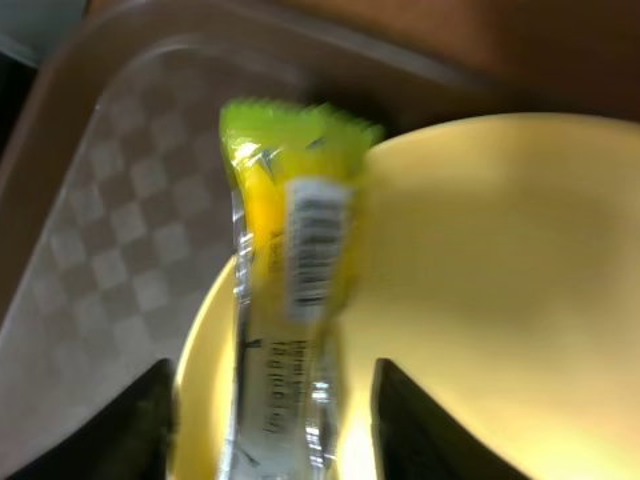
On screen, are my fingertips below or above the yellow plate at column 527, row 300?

below

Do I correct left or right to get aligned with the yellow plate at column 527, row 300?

right

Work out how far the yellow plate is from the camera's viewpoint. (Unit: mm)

125 mm

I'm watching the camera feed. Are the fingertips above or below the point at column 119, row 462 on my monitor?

above

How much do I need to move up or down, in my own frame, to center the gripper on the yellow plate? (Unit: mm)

up 3 mm

